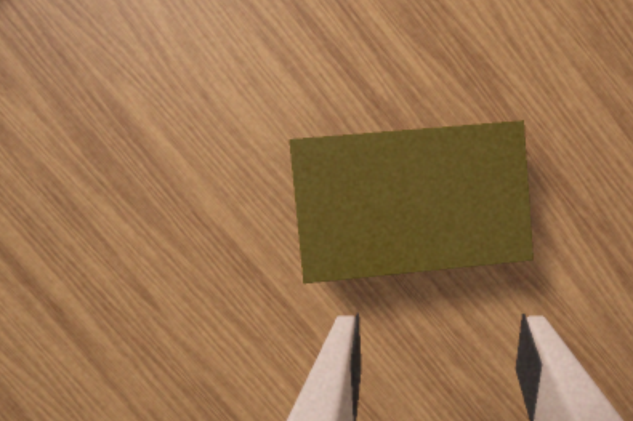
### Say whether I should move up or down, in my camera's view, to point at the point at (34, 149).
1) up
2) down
1) up

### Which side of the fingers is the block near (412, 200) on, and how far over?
0.5 centimetres left

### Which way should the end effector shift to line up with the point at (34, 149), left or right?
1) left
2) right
1) left

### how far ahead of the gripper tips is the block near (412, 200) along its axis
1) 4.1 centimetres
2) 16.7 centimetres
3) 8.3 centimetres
3) 8.3 centimetres

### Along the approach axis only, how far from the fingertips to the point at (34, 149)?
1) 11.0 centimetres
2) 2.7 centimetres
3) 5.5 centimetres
1) 11.0 centimetres

